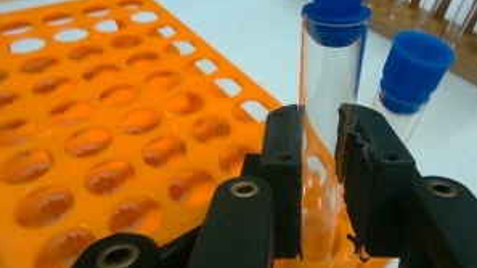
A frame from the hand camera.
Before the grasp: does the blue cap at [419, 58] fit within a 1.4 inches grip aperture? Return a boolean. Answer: true
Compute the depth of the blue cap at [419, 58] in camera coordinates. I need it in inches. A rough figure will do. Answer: 3 inches
